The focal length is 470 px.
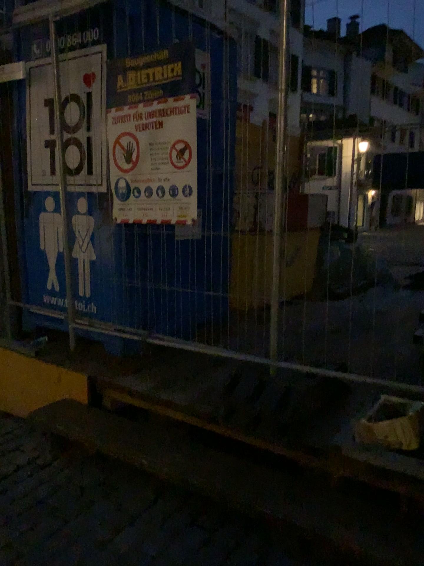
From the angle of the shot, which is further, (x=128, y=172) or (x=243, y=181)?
(x=128, y=172)

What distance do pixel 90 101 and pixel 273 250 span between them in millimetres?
1532

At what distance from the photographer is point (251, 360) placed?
7.25 feet

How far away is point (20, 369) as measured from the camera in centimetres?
331

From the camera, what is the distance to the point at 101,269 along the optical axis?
2.91m

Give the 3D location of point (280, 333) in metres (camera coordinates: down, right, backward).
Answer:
(0.26, 0.32, -2.18)

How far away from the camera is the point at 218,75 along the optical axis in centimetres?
319

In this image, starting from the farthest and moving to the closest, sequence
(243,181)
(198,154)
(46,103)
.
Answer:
(198,154)
(46,103)
(243,181)

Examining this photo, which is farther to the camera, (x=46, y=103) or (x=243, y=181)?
(x=46, y=103)

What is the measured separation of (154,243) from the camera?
2723 millimetres

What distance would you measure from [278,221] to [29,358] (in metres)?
2.06

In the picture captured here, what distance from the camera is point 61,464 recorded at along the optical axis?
2627 millimetres

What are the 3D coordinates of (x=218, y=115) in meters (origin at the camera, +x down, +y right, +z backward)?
(-1.16, 0.05, -3.36)

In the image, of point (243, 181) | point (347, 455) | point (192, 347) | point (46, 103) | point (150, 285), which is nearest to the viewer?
point (347, 455)

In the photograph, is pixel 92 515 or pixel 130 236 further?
pixel 130 236

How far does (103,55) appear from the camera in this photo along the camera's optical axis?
104 inches

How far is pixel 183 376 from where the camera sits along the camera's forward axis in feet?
9.04

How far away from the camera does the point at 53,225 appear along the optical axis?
316 cm

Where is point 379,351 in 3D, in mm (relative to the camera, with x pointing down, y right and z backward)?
(485, 1095, -3051)

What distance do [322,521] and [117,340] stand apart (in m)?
1.65

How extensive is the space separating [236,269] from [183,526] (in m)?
1.16

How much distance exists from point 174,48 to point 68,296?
170cm

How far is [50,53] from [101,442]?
2.37 metres
